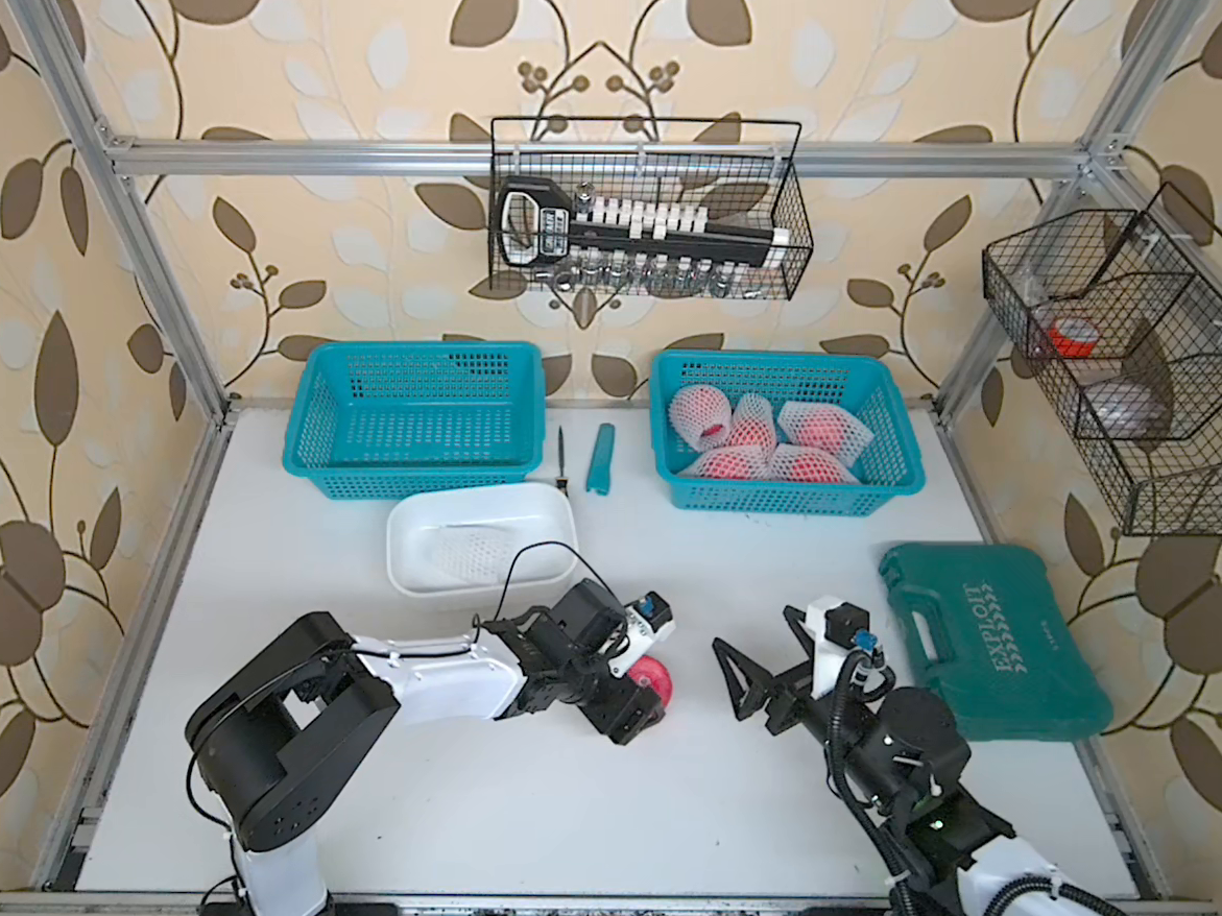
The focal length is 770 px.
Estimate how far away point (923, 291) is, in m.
1.102
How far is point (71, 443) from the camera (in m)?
0.900
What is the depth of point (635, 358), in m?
1.191
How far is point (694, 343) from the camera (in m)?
1.174
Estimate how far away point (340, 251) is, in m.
1.059
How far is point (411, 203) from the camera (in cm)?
100.0
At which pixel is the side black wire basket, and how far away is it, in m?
(1199, 404), 0.745 m
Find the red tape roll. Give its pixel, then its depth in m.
(1074, 338), 0.820 m
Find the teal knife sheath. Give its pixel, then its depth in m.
(600, 465), 1.156 m
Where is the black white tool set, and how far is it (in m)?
(541, 219), 0.847 m
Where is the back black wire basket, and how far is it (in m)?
(594, 207), 0.826 m
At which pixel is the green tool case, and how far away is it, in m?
(996, 643), 0.904 m
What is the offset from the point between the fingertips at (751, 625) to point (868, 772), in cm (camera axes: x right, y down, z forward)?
6.7, 10.6, -12.7
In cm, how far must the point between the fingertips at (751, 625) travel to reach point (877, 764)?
18.9
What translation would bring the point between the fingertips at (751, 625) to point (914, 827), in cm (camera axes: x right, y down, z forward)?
8.9, 13.7, -16.4
